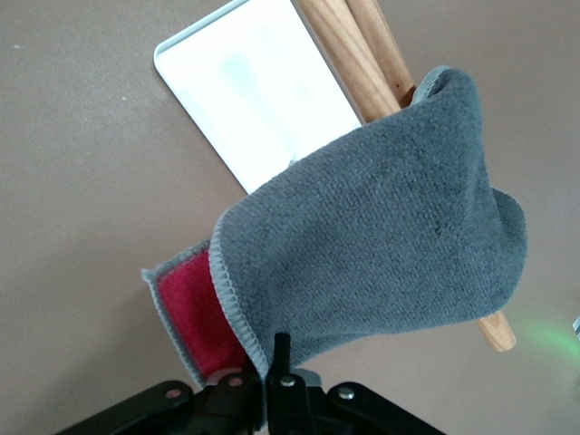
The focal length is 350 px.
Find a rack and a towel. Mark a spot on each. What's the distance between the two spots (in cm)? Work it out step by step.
Rack: pixel (353, 59), depth: about 17.0 cm
Towel: pixel (381, 246), depth: about 14.3 cm
Difference in the image plane: about 8.9 cm
Depth difference = 17.0 - 14.3 = 2.7 cm
Straight-line distance = sqrt(difference in the image plane^2 + depth difference^2) = sqrt(8.9^2 + 2.7^2) = 9.3 cm
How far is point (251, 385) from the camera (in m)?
0.12
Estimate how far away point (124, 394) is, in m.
0.23
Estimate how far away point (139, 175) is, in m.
0.22
